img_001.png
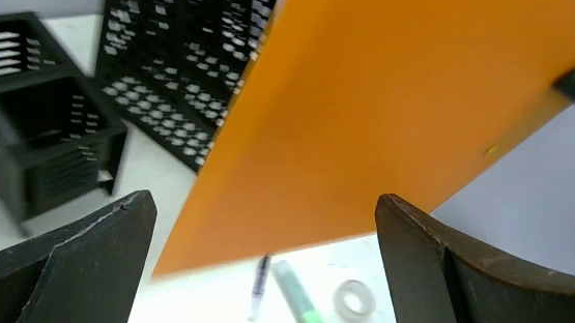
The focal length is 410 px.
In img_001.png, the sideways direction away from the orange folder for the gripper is left.
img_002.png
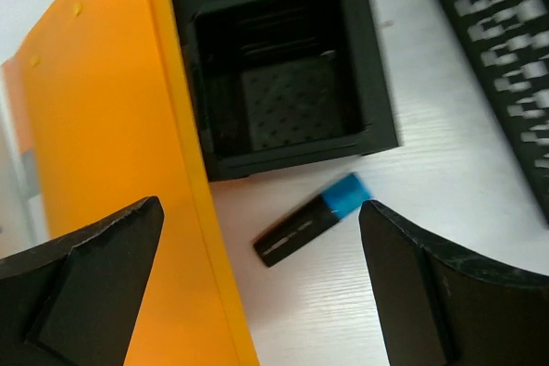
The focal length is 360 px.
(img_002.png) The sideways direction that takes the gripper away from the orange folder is right.
